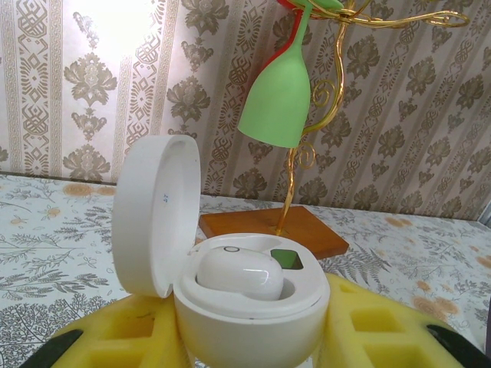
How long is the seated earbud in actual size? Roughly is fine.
2 cm
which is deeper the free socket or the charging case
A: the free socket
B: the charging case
A
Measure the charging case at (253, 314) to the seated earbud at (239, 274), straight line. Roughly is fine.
1 cm
